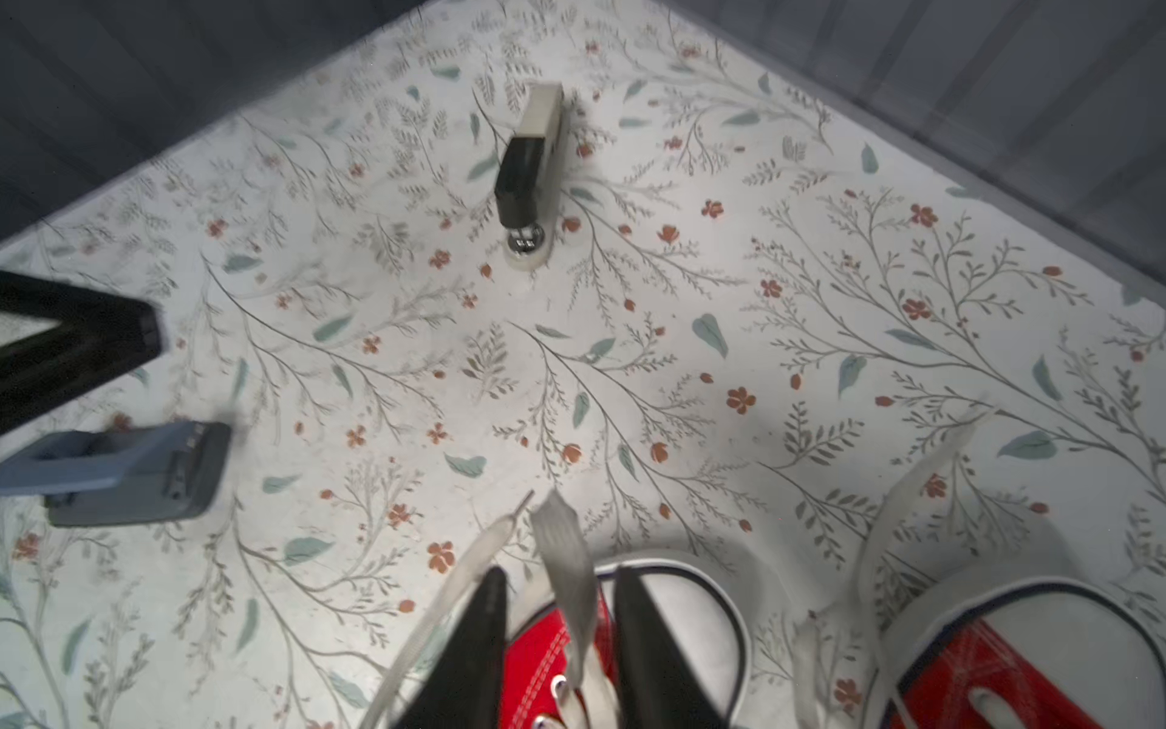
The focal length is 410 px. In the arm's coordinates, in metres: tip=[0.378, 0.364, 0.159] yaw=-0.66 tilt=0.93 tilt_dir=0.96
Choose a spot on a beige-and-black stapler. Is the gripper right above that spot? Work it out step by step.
Beige-and-black stapler: at (531, 177)
Where the gripper would land: (567, 590)
Gap right in the image ~ -0.029 m
Gap up in the image ~ 0.217 m
Image right, in the arm's axes = (cos(yaw), sin(yaw)) = (cos(-0.66), sin(-0.66)) = (0.790, -0.613)
Image up, in the arm's axes = (-sin(yaw), cos(yaw)) = (0.613, 0.790)
Move = gap right * image right + gap up * image up = -0.029 * (0.790, -0.613) + 0.217 * (0.613, 0.790) = (0.110, 0.189) m
New position = tip + move = (0.378, 0.364) + (0.110, 0.189) = (0.488, 0.553) m
Distance to move = sqrt(0.110**2 + 0.189**2) = 0.219 m
Lined up (within 0.02 m)? 0.219 >= 0.02, so no
